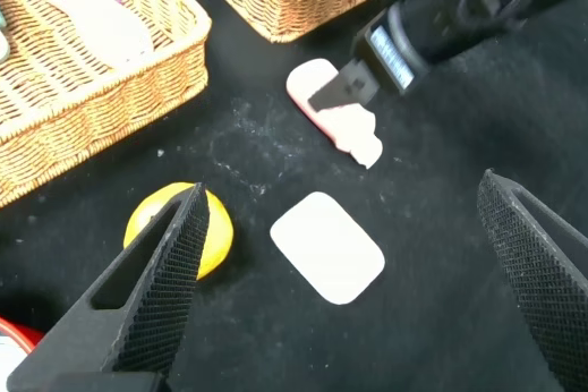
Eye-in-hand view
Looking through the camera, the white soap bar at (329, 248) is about 0.295 m away.
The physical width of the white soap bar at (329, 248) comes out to 0.088 m.
